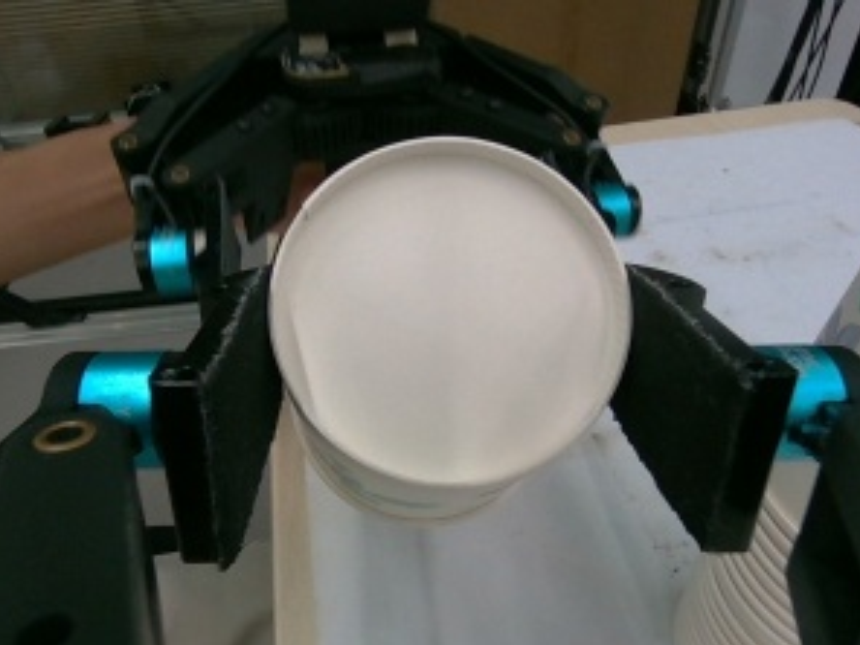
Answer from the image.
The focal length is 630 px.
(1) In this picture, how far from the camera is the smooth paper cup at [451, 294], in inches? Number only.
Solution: 3.9
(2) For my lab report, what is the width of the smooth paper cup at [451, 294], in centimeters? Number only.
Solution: 5.4
